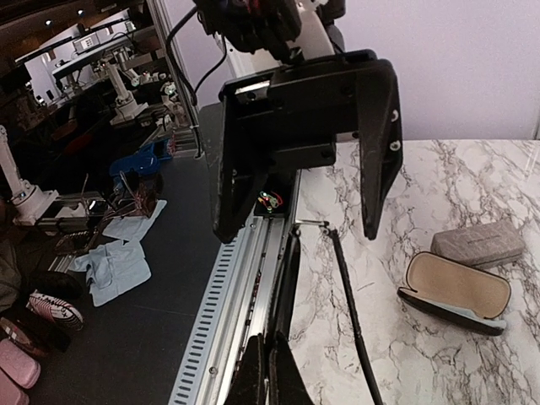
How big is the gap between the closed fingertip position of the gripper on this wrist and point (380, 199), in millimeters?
81

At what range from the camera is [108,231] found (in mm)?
625

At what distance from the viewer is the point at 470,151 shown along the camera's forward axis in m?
0.577

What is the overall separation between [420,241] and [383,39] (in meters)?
0.458

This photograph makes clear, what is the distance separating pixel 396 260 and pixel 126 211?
1.892 feet

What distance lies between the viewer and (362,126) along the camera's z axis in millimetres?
126

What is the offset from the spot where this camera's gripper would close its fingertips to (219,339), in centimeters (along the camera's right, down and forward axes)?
(-6.3, 14.7, 28.8)

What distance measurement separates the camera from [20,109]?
216.9 cm

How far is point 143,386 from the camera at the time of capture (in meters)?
0.336

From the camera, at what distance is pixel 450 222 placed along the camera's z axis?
444 millimetres

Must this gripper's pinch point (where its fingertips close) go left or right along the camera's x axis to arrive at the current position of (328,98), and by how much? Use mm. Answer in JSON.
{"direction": "right", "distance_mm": 36}

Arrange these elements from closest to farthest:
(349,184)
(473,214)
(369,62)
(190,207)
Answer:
(369,62), (473,214), (349,184), (190,207)

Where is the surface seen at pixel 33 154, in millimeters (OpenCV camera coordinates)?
(-2427, -483, 2390)

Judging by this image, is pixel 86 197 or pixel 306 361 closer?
pixel 306 361

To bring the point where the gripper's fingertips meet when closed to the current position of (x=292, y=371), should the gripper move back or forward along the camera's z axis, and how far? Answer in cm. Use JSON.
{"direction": "back", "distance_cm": 2.5}

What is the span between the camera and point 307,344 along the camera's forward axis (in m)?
0.351

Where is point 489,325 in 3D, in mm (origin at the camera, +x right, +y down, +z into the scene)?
(271, 149, 252)

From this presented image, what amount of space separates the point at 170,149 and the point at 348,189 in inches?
21.54

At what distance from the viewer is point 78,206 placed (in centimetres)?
72.4

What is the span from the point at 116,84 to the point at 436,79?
49.36 inches

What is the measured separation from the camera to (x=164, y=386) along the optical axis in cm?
33.5

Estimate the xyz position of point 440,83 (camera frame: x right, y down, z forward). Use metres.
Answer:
(0.441, -0.290, 0.594)

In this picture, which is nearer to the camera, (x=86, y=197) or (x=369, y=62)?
(x=369, y=62)

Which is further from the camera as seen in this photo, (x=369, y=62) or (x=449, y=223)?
(x=449, y=223)

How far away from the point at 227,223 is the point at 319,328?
0.945 feet

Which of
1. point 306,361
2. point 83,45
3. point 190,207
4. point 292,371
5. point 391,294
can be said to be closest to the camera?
point 292,371

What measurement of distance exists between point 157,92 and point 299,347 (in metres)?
1.200
